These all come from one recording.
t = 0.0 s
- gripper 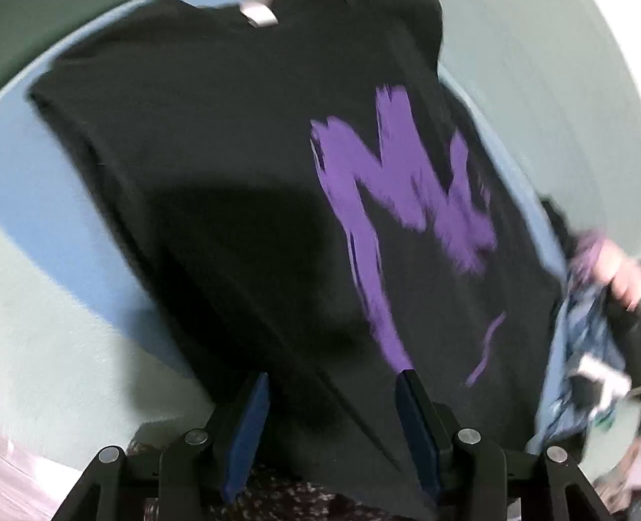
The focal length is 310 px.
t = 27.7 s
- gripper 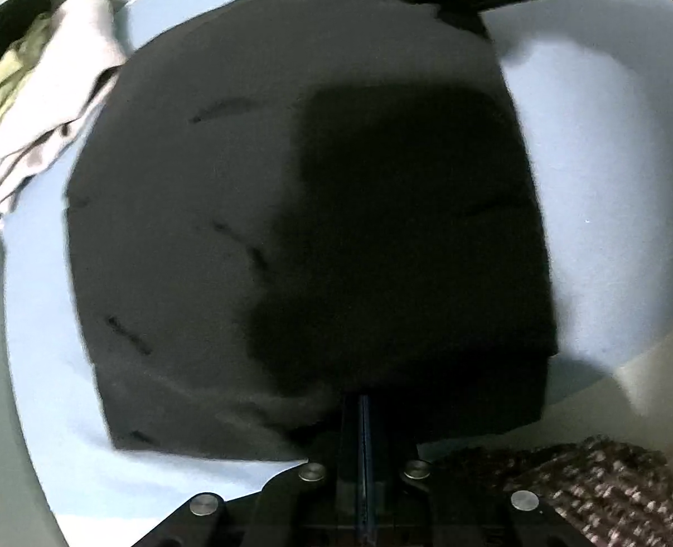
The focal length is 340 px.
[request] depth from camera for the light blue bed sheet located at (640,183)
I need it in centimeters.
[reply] About 13.2 centimeters.
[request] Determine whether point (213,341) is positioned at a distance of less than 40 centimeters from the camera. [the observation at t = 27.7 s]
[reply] yes
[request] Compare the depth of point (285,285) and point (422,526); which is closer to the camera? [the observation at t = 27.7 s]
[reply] Point (422,526) is nearer.
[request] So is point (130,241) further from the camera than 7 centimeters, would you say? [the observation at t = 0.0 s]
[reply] yes
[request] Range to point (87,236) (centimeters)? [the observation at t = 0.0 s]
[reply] Estimated at 12.8 centimeters.
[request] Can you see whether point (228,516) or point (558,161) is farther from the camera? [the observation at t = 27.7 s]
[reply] Point (558,161), I'd say.
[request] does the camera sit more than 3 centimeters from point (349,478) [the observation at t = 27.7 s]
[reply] yes
